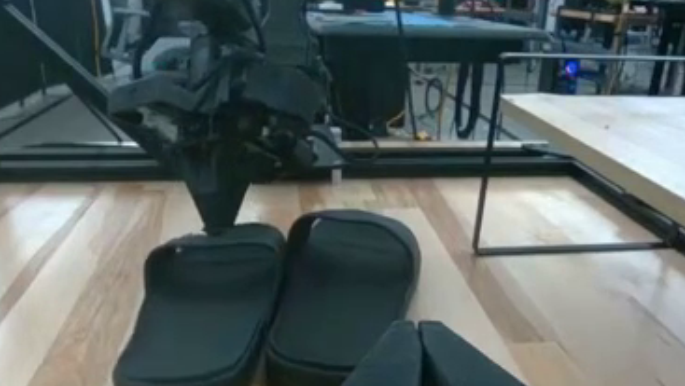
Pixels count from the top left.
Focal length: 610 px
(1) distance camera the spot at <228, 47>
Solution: 0.445m.
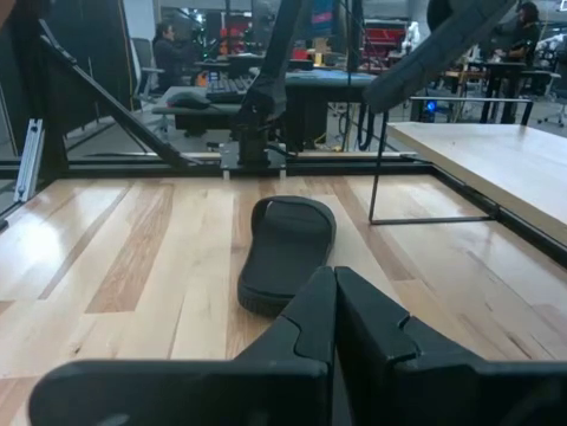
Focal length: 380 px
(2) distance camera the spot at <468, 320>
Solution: 0.370m.
